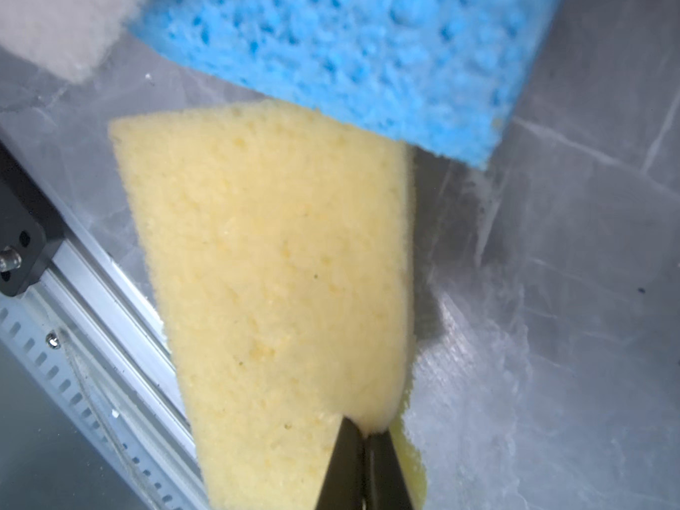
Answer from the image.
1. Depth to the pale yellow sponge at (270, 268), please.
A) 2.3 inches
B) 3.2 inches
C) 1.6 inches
B
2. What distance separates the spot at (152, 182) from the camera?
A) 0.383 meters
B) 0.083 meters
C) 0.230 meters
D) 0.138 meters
B
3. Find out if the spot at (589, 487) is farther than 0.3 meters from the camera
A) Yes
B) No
B
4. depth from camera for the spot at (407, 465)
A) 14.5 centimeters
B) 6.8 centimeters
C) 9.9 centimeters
C
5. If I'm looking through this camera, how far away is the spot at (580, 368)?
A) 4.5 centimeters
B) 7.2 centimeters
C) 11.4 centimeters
C
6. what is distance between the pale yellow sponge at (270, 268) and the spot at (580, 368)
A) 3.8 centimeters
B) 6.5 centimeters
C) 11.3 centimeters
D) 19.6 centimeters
C
